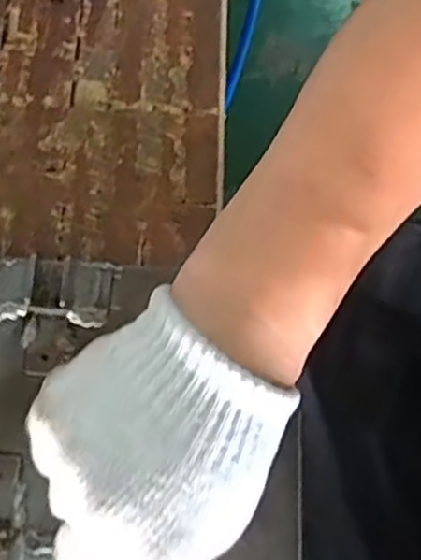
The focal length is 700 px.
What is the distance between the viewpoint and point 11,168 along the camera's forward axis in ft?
1.37

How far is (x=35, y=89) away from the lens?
1.407ft

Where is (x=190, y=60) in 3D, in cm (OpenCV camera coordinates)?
(-1.3, -14.2, 43.7)

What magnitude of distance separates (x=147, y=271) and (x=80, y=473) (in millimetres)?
149

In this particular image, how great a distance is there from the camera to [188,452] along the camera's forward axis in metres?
0.27

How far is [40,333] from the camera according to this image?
0.39 m

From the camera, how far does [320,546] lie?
1.666 ft

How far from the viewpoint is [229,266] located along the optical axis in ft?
0.96

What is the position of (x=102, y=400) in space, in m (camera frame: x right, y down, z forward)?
(-0.043, 0.045, 0.281)

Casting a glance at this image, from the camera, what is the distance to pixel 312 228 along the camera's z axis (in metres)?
0.29

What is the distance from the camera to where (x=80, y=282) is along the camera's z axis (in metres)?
0.39

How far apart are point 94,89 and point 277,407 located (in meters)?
0.24

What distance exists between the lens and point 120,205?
419mm

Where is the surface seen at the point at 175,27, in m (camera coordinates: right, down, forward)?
(-0.023, -0.165, 0.440)

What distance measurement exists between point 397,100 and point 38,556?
0.28 m

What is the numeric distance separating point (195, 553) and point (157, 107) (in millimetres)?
260
